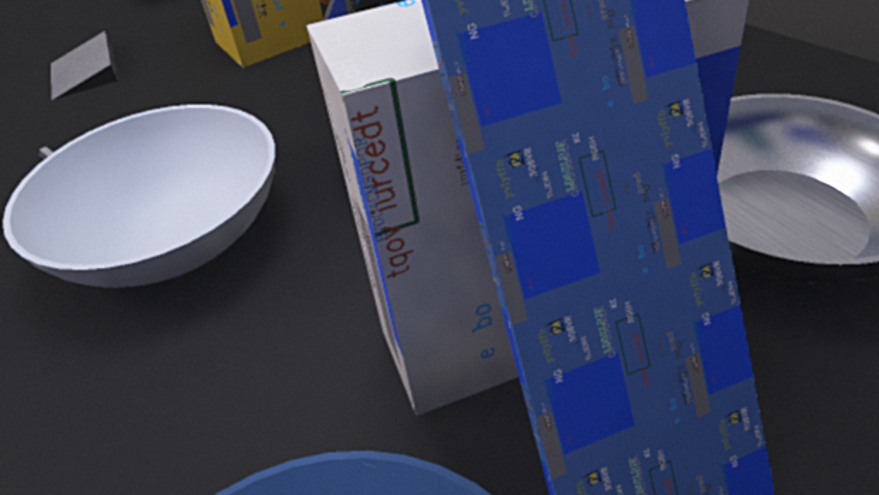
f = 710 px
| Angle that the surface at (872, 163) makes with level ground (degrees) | 46 |
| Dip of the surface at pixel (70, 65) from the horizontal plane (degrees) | 17 |
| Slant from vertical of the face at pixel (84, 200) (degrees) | 43 |
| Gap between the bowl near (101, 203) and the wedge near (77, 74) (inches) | 6 |
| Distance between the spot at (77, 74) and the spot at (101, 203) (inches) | 8 |
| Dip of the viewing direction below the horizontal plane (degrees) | 43 |
